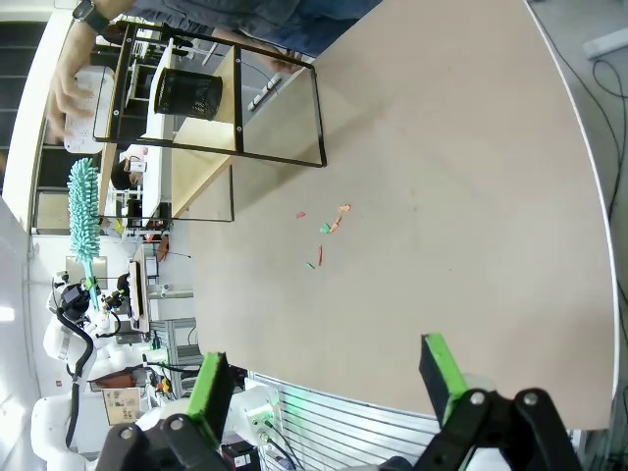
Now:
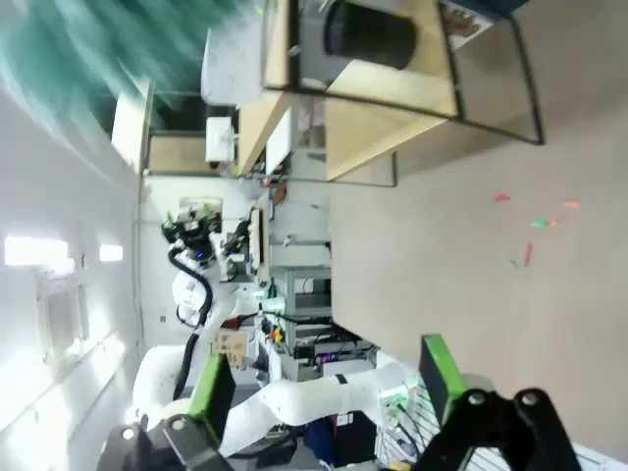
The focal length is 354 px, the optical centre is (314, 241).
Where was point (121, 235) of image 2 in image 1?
[12, 295]
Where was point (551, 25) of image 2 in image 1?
[335, 68]
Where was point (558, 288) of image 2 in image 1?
[345, 278]
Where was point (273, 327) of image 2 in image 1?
[159, 378]
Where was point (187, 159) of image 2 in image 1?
hidden
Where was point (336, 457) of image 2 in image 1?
out of view
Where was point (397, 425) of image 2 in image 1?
[268, 441]
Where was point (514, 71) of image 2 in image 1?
[308, 111]
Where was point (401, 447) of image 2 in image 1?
[280, 464]
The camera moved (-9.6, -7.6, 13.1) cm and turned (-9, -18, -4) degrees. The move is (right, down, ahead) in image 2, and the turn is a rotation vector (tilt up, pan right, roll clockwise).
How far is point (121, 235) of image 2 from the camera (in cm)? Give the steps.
Same point in image 1: (12, 295)
Lens distortion: too large to triangulate
Depth by eye ≈ 462.1 cm
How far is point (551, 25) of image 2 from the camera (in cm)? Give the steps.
Same point in image 1: (335, 68)
Lens distortion: too large to triangulate
Depth by eye ≈ 32.6 cm
